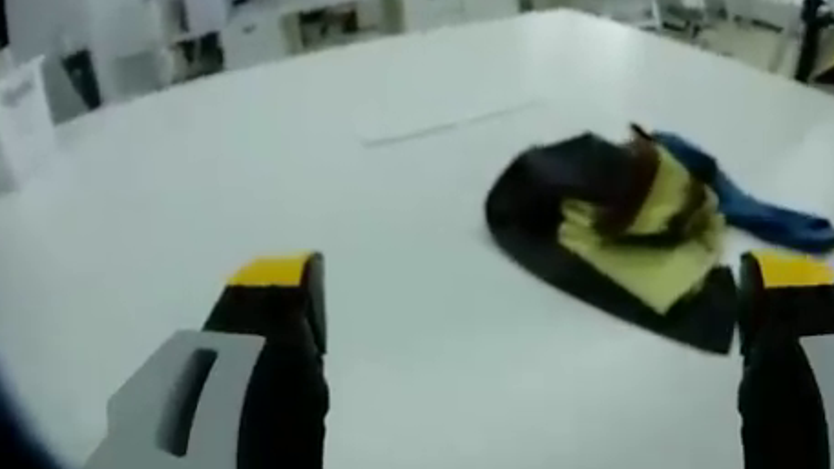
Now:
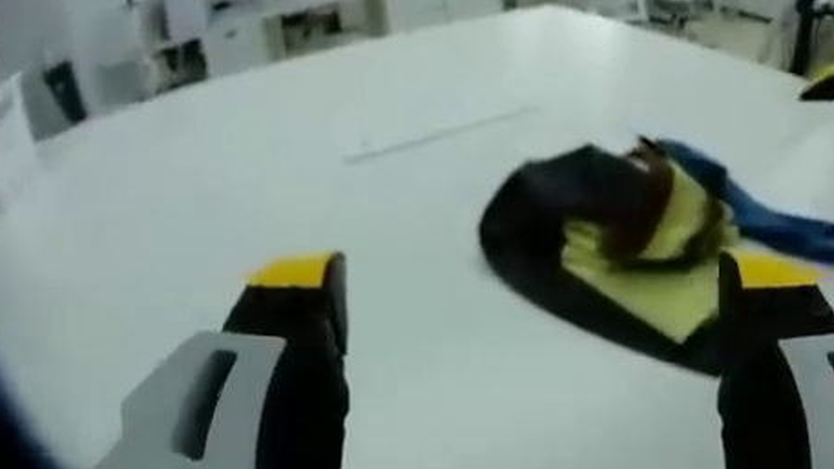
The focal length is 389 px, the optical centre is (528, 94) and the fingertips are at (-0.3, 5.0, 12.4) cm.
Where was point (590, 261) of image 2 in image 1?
[584, 237]
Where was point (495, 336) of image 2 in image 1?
[495, 302]
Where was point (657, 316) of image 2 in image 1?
[642, 287]
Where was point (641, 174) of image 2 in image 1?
[632, 158]
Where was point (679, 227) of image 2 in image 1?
[663, 205]
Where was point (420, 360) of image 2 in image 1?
[425, 323]
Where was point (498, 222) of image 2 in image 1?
[504, 200]
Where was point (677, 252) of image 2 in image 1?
[661, 228]
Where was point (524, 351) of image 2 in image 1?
[521, 316]
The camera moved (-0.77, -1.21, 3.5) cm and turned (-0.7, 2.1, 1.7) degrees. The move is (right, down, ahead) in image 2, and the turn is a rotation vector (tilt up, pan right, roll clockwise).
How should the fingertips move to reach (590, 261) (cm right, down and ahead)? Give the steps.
In image 1: (584, 237)
Lens distortion: too large to triangulate
Depth ≈ 27.0 cm
Right of the camera ≈ 4.7 cm
Down from the camera ≈ 12.6 cm
Offset = (right, down, depth) − fingertips = (4.7, 12.6, 27.0) − (-0.3, 5.0, 12.4) = (5.0, 7.6, 14.6) cm
Between the fingers? no
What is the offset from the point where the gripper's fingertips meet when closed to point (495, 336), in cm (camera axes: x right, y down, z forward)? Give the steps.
In image 1: (495, 302)
Lens distortion: too large to triangulate
Depth ≈ 22.2 cm
Right of the camera ≈ -2.2 cm
Down from the camera ≈ 16.2 cm
Offset = (right, down, depth) − fingertips = (-2.2, 16.2, 22.2) − (-0.3, 5.0, 12.4) = (-1.9, 11.2, 9.8) cm
Between the fingers? no
